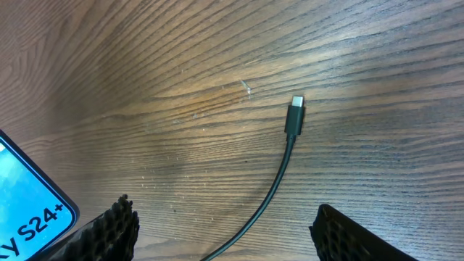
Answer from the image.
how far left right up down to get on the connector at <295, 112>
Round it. right by 5cm; up by 1cm
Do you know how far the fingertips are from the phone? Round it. 12cm
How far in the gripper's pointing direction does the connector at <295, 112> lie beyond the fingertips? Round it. 8cm
